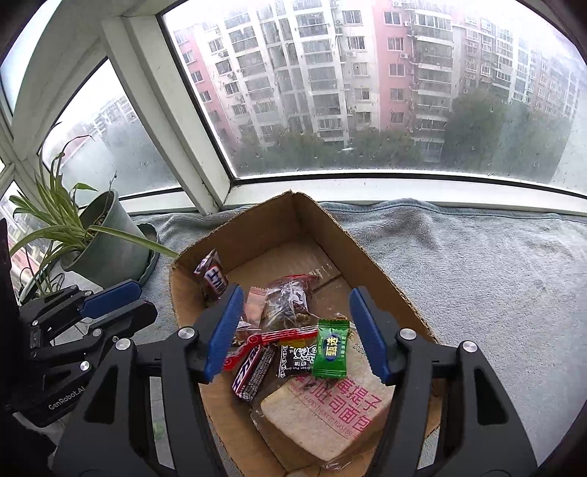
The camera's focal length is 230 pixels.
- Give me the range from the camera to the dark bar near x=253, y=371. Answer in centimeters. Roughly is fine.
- Roughly 16 centimeters from the viewpoint.
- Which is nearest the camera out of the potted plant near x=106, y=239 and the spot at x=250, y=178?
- The potted plant near x=106, y=239 is nearer.
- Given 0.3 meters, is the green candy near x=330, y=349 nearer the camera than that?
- yes
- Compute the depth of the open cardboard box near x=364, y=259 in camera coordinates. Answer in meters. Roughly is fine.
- It's roughly 0.18 meters from the lens.
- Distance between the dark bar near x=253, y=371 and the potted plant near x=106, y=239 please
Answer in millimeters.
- approx 252 millimeters
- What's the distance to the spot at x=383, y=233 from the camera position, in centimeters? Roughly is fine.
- About 26 centimeters from the camera.
